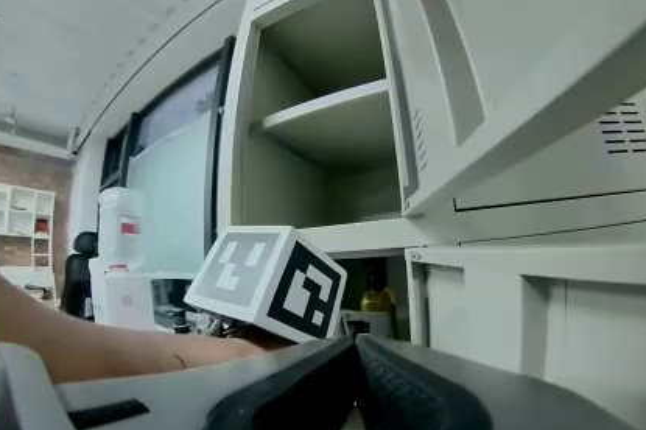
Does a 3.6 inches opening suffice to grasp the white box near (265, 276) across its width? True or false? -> True.
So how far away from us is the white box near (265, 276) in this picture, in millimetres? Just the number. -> 127
